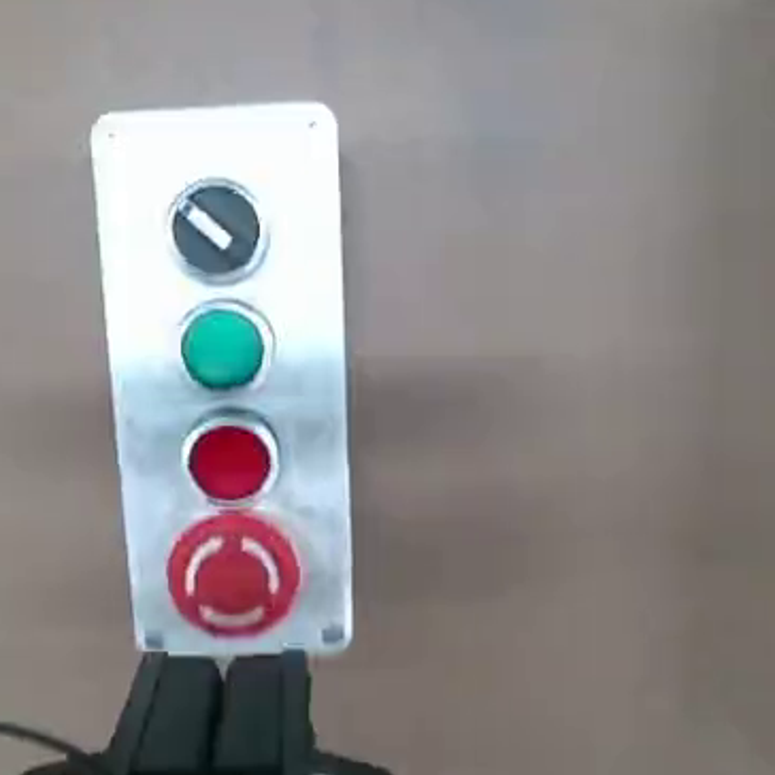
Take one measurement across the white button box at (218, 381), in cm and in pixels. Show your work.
Actual size ≈ 7.0 cm
Edge pixels: (112, 387), (346, 376)
Size in the image = sqrt((346 - 112)^2 + (387 - 376)^2) = 234 px
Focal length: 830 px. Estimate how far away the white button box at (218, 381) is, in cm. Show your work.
Distance from the camera = focal length * actual size / size in the image = 830 * 7.0 / 234 = 24.8 cm
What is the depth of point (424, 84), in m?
0.291
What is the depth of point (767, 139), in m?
0.293
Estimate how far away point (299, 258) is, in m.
0.238
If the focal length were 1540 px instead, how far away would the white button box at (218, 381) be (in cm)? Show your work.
Distance from the camera = focal length * actual size / size in the image = 1540 * 7.0 / 234 = 46.1 cm
